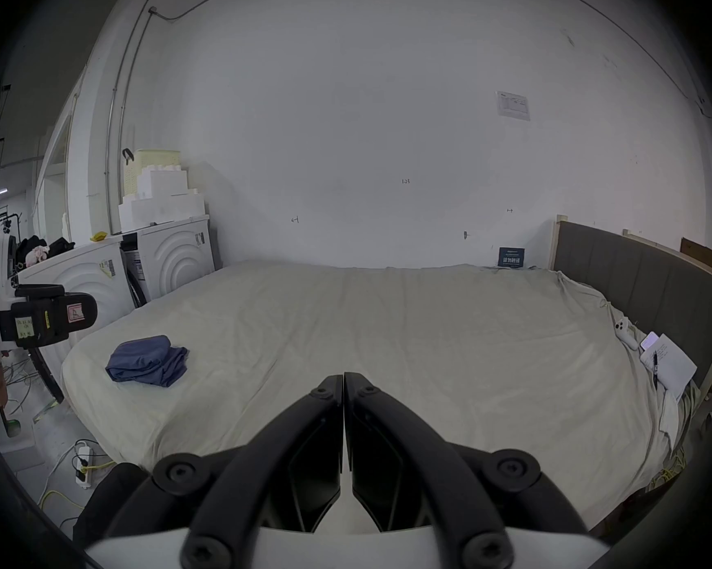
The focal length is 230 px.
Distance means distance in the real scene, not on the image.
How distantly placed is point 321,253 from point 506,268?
107.7 centimetres

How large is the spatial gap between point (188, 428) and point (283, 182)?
4.243ft

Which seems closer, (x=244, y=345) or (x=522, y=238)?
(x=244, y=345)

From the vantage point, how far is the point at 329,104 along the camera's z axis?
1043 mm

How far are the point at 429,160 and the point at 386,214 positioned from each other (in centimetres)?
38.5

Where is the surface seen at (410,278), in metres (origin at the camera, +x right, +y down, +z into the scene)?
(0.249, -0.026, 1.047)

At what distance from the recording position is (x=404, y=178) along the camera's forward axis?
3.753ft

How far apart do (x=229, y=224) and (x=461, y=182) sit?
4.829ft

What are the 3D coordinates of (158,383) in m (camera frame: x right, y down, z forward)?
(-0.443, 0.232, 0.369)

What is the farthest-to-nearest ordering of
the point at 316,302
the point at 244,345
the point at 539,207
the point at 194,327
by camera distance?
the point at 539,207 → the point at 316,302 → the point at 194,327 → the point at 244,345

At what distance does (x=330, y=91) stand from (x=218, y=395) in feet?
4.84

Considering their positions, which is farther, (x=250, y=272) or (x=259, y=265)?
(x=259, y=265)

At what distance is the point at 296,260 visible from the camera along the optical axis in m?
1.40

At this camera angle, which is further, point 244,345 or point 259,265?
point 259,265

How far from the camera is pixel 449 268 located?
1.16 metres

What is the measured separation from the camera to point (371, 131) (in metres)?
1.08

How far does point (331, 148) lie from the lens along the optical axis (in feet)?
3.74

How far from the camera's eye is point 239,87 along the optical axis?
1.03m

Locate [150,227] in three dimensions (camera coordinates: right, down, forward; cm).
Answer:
(-102.7, -27.5, 83.5)

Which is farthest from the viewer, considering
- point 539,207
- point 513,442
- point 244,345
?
point 539,207

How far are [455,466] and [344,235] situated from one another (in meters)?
1.30

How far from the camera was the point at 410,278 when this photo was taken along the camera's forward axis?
3.435 ft

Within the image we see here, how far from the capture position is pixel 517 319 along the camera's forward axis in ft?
2.08
